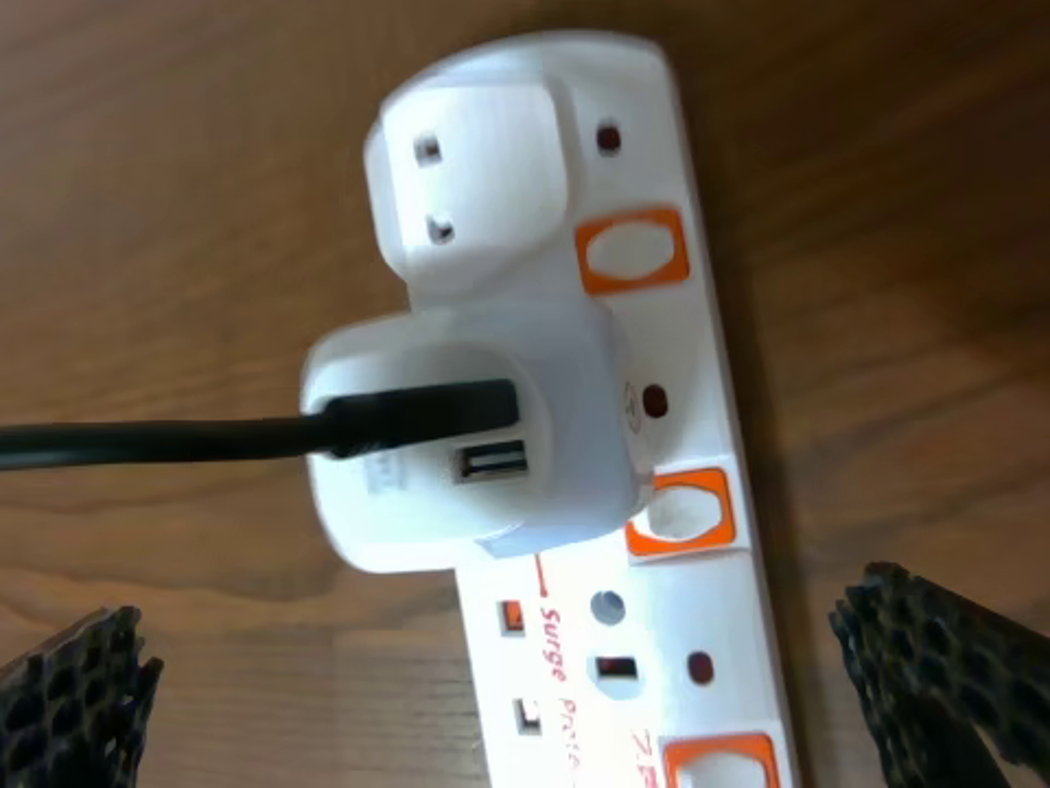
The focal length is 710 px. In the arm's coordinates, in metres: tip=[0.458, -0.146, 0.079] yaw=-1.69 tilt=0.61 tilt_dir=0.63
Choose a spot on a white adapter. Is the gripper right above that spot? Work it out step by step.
White adapter: pixel (528, 489)
Spot straight below the gripper: (595, 555)
Gap right in the image: about -0.002 m
Gap up in the image: about 0.019 m
Image right, in the arm's axes = (cos(yaw), sin(yaw)) = (cos(-1.69), sin(-1.69)) = (-0.119, -0.993)
Image up, in the arm's axes = (-sin(yaw), cos(yaw)) = (0.993, -0.119)
Move = gap right * image right + gap up * image up = -0.002 * (-0.119, -0.993) + 0.019 * (0.993, -0.119) = (0.019, 0.000) m
Goal = tip + move = (0.458, -0.146) + (0.019, 0.000) = (0.477, -0.146) m
Distance to move = sqrt(0.019^2 + 0.000^2) = 0.019 m
Lined up (within 0.02 m)? 0.019 < 0.02, so yes
